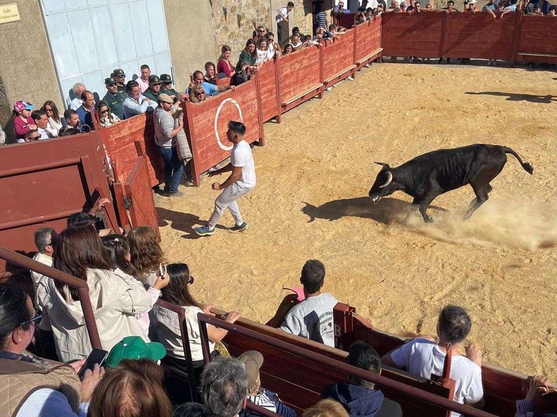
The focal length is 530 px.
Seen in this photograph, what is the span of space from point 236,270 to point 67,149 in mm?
2623

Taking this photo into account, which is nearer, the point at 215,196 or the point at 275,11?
the point at 215,196

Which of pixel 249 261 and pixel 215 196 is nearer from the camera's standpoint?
pixel 249 261

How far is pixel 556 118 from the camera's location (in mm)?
12099

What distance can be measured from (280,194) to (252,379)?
6315mm

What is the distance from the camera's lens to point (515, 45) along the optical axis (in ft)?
54.9

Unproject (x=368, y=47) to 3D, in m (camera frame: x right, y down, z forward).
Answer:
(2.95, -5.28, 17.31)

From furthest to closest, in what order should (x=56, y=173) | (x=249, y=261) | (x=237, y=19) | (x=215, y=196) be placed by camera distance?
(x=237, y=19)
(x=215, y=196)
(x=249, y=261)
(x=56, y=173)

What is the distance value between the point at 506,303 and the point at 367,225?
252cm

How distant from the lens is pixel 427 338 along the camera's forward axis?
12.1ft

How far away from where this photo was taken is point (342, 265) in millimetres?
7062

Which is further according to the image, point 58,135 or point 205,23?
point 205,23

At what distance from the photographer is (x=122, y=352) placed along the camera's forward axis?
9.33ft

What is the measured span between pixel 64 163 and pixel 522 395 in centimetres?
495

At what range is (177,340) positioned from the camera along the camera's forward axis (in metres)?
3.69

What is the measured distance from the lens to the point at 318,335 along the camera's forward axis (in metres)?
4.08

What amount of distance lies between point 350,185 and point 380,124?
11.0ft

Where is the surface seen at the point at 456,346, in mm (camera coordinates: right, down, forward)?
(1191, 921, 3531)

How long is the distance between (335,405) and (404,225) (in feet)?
19.3

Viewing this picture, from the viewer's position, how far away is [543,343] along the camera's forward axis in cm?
540

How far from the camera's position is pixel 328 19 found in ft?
66.0

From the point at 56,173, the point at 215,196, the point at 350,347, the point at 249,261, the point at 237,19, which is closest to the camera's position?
the point at 350,347

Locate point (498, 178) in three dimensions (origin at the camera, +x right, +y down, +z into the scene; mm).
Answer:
(3861, -518, 9248)
